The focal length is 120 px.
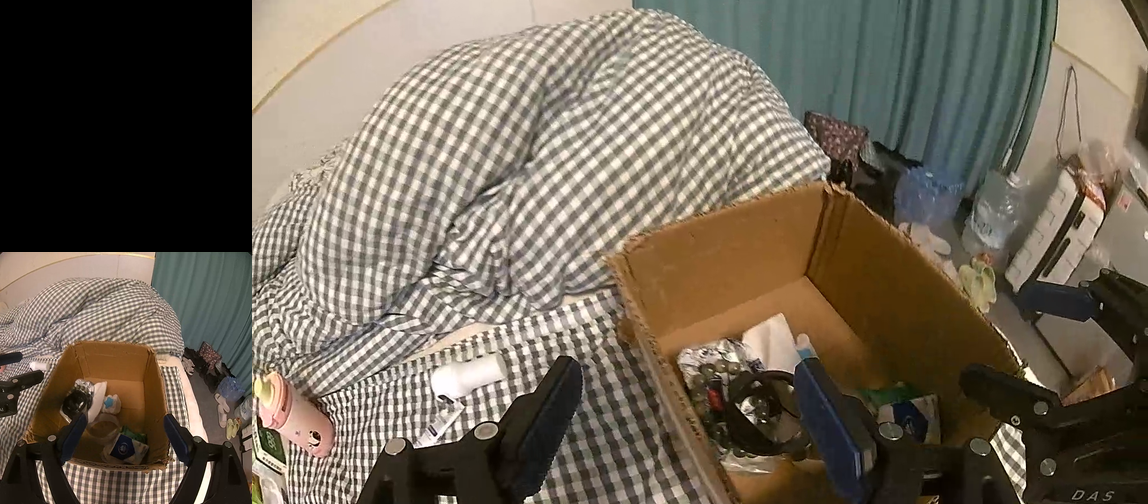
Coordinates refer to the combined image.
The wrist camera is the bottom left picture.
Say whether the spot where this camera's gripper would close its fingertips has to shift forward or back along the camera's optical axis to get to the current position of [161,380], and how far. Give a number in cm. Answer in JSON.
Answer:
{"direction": "forward", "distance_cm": 9.2}

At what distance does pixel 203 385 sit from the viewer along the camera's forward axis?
1245 mm

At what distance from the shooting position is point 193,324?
1.262m

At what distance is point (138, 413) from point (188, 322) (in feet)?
4.740

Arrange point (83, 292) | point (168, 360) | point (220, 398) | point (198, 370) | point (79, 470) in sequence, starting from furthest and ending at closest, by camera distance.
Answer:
point (198, 370) > point (220, 398) > point (168, 360) > point (83, 292) > point (79, 470)

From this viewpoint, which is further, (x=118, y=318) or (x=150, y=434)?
(x=118, y=318)

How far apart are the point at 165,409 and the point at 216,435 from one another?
1173 mm

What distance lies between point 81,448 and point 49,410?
0.127m

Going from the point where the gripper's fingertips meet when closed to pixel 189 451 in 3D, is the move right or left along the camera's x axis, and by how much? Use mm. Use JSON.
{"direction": "right", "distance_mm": 43}

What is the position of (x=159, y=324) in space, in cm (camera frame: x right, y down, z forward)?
(12.4, -19.8, 40.3)

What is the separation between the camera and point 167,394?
367 mm

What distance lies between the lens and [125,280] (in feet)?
1.293

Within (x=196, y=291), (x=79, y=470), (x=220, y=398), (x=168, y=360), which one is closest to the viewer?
(x=79, y=470)

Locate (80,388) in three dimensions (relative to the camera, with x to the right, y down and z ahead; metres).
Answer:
(-0.118, 0.026, 0.294)

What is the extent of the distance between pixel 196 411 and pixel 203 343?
156.6cm

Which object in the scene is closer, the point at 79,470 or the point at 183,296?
the point at 79,470

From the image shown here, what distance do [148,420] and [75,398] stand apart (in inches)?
7.16

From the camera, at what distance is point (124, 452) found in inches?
8.18

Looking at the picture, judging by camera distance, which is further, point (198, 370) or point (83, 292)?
point (198, 370)

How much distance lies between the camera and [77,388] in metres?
0.290

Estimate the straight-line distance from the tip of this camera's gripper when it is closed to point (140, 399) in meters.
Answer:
0.237

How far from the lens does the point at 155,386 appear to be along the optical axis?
25.2 centimetres

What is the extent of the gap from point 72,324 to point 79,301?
0.097 meters

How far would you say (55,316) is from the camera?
361 millimetres

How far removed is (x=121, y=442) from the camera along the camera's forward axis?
0.214m

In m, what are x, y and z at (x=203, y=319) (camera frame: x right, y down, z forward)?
(0.992, -0.769, 1.168)

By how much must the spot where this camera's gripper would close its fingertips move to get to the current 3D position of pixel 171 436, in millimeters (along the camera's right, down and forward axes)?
(39, 9, -40)
